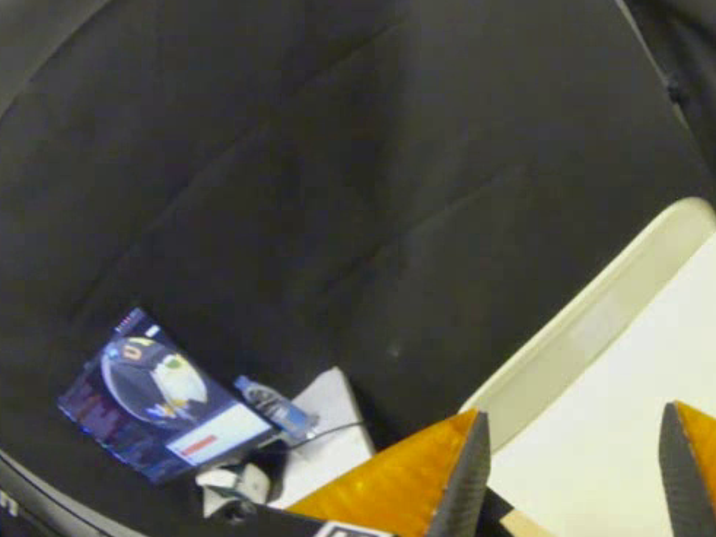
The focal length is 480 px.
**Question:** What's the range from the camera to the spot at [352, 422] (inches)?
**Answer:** 34 in

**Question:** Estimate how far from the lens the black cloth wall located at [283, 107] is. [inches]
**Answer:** 31 in

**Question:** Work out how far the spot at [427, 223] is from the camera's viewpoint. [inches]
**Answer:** 34 in

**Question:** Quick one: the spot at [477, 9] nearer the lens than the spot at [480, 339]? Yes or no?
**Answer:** yes

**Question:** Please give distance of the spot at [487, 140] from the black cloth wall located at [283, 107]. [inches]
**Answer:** 14 in

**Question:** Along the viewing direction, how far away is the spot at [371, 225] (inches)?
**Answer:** 34 in

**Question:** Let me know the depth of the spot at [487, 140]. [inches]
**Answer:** 30 in

